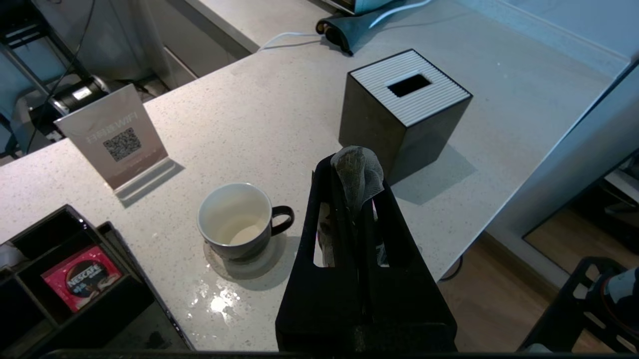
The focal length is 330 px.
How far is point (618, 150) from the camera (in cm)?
83.4
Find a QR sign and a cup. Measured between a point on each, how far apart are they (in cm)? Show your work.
QR sign: at (123, 145), depth ≈ 46.8 cm
Cup: at (236, 212), depth ≈ 43.8 cm
Difference in the image plane ≈ 19.7 cm
Depth difference = 46.8 − 43.8 = 3.0 cm
Distance = √(difference in the image plane² + depth difference²) = √(19.7² + 3.0²) = 19.9 cm
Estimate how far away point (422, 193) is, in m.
0.55
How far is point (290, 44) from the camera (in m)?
0.76
